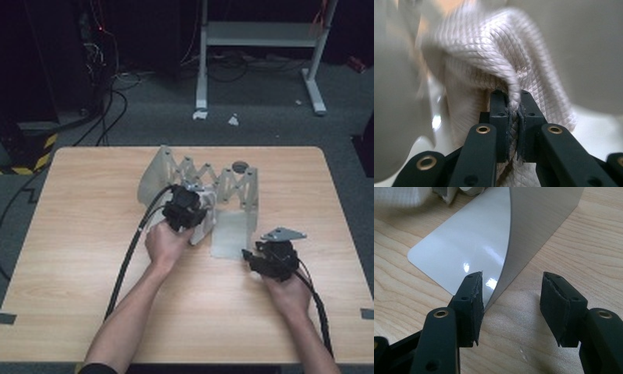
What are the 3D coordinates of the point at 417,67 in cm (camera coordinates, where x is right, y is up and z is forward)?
(-9.3, 3.0, 19.0)

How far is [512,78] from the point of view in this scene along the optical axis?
9.4cm

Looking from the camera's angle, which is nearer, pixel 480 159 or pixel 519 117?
pixel 480 159

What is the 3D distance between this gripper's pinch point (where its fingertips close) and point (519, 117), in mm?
30

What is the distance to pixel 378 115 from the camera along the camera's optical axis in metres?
0.167

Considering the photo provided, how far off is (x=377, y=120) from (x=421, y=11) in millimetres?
148

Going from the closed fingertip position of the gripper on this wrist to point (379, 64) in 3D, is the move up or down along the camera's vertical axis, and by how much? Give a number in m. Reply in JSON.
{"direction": "up", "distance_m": 0.040}

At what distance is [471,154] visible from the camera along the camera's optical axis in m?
0.057

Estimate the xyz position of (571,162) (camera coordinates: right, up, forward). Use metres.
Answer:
(0.023, -0.022, 0.055)

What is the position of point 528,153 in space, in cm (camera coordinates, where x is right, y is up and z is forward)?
(1.4, -2.9, 8.2)

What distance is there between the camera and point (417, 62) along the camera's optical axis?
0.192 metres

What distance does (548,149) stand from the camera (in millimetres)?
64

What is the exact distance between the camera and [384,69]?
0.181 metres

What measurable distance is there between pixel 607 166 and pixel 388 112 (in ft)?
0.616

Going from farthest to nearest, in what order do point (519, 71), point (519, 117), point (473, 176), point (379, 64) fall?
point (379, 64)
point (519, 71)
point (519, 117)
point (473, 176)

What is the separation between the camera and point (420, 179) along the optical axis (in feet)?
0.165

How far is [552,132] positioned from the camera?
0.070m

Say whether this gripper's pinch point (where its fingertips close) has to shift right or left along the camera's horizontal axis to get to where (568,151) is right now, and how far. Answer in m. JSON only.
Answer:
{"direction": "right", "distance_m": 0.019}

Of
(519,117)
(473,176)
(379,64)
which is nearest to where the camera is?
(473,176)

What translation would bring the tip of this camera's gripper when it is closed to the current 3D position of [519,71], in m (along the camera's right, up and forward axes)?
(0.009, 0.023, 0.005)

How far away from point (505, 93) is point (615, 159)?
6.1 centimetres

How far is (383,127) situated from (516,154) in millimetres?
147

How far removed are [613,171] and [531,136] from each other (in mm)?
33

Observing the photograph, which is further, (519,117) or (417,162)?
(519,117)

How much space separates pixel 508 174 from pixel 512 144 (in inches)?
0.67

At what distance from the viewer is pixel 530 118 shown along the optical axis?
0.260 feet

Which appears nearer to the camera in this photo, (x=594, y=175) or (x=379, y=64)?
(x=594, y=175)
